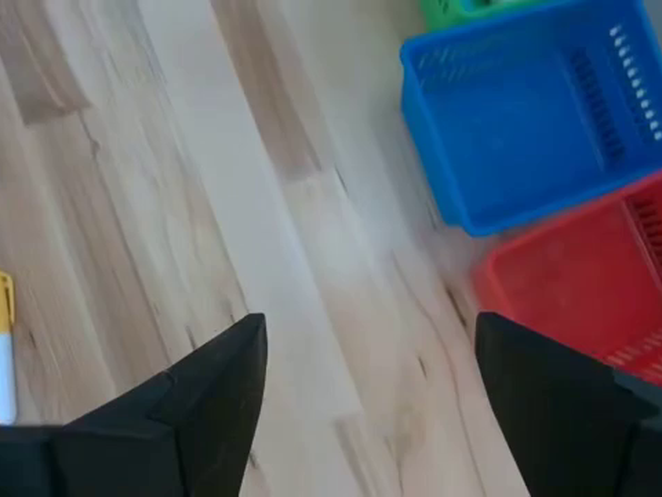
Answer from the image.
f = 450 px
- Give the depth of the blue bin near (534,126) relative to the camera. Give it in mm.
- 306 millimeters.
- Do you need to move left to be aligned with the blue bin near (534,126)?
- Nope.
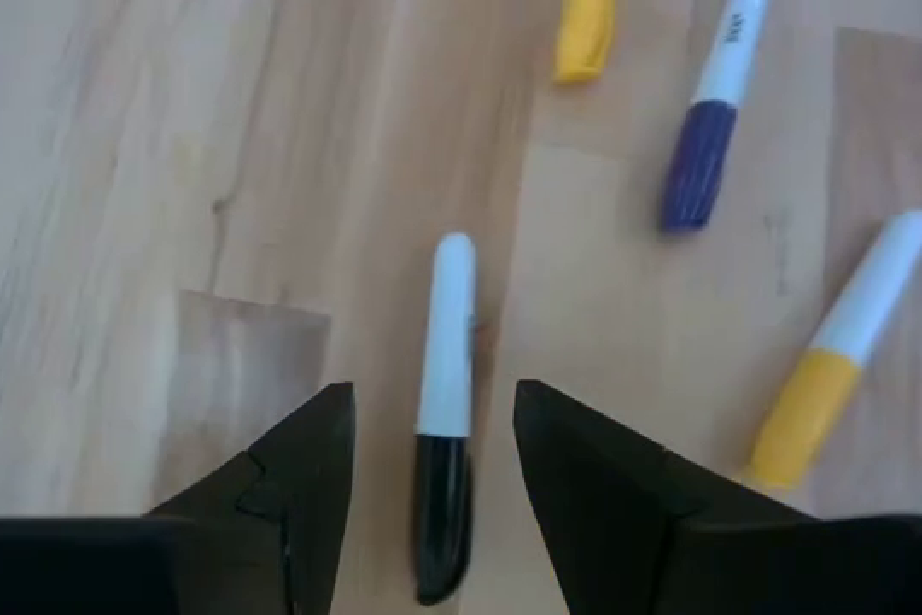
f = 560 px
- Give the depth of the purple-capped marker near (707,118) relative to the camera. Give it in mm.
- 146 millimeters.
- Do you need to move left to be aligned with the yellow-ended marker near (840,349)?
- Nope.
